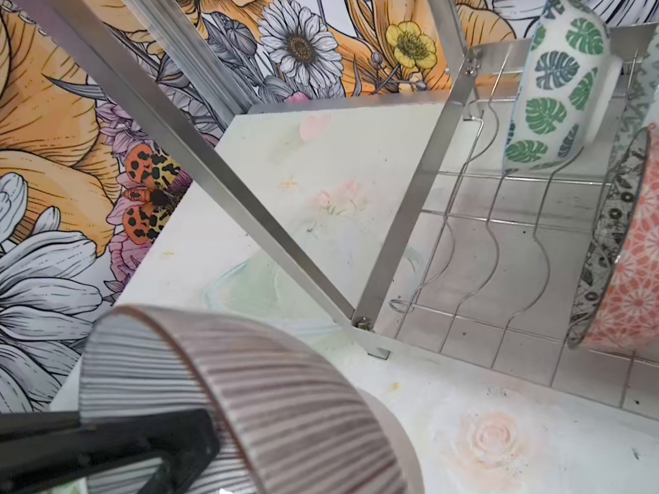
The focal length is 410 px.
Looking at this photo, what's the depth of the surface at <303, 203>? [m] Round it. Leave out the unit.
0.52

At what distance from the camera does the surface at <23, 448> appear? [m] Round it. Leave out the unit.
0.11

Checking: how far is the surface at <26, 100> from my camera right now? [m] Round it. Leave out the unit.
0.57

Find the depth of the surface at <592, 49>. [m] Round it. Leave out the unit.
0.25

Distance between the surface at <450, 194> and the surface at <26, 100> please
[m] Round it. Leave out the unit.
0.52

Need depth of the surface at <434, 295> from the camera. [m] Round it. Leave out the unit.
0.35

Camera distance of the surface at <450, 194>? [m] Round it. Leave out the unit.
0.40

